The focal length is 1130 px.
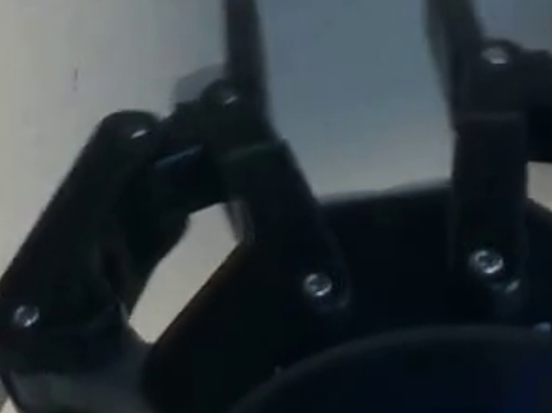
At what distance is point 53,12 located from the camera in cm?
46.5

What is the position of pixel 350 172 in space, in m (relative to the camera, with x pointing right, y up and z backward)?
(0.036, 0.016, -0.555)

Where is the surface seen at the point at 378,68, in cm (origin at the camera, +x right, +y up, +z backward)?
(4.8, 6.5, -53.6)

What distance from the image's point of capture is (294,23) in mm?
510

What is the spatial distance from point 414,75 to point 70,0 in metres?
0.172

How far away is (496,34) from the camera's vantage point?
1.810ft

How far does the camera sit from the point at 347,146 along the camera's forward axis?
1.796 feet

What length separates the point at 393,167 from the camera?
1.847 ft

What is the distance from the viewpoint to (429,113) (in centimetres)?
55.7

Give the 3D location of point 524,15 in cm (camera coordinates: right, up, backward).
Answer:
(11.8, 9.1, -55.4)

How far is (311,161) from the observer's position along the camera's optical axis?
21.38 inches

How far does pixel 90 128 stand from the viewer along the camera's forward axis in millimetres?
494

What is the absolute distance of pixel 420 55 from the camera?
541mm
